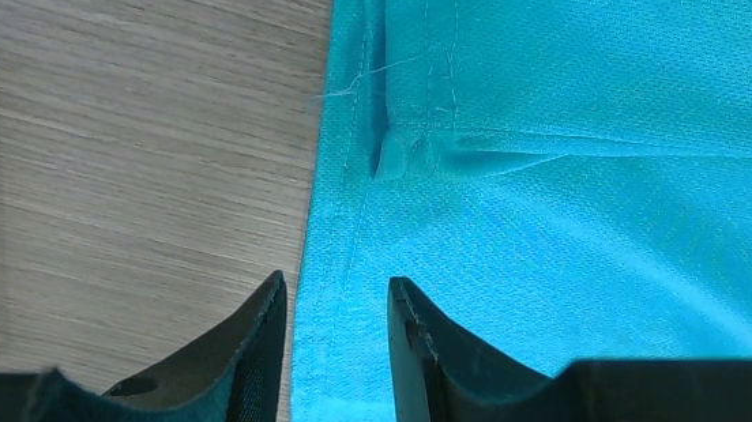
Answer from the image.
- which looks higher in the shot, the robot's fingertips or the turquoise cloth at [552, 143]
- In the shot, the turquoise cloth at [552, 143] appears higher than the robot's fingertips.
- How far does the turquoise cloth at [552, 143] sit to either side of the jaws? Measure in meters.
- Measured sideways from the fingers, the position of the turquoise cloth at [552, 143] is 0.066m to the right.
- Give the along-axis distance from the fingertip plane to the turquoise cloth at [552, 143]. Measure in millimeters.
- To be level with the turquoise cloth at [552, 143], the gripper must still advance 42mm.
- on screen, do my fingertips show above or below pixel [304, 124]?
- The fingertips appear below pixel [304, 124] in the photo.
